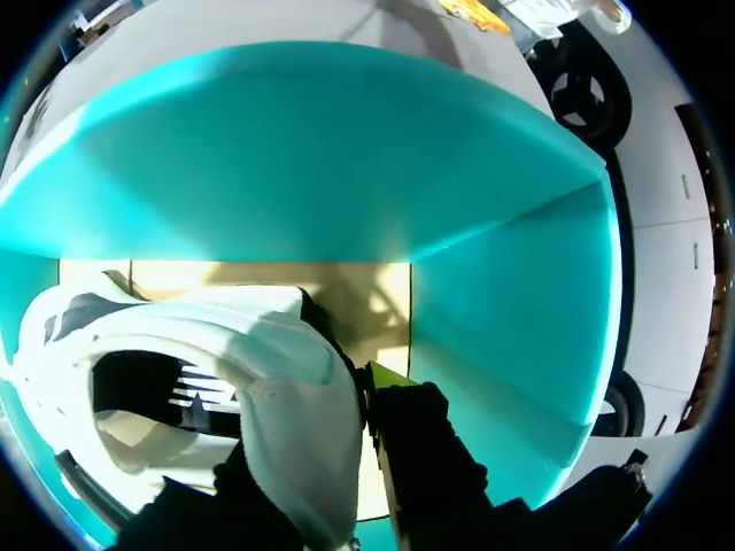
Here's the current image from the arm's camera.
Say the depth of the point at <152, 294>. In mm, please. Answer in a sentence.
From where the picture was taken, the point at <152, 294> is about 129 mm away.

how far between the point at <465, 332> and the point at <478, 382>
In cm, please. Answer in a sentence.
The point at <465, 332> and the point at <478, 382> sit about 2.5 cm from each other.

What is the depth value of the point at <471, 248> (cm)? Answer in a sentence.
The range from the camera to the point at <471, 248> is 9.9 cm.

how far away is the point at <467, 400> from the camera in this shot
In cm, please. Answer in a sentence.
The distance from the camera to the point at <467, 400> is 9.4 cm.

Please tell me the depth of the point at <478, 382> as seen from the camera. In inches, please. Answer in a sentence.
From the lens, the point at <478, 382> is about 3.5 in away.

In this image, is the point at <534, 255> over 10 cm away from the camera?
nope

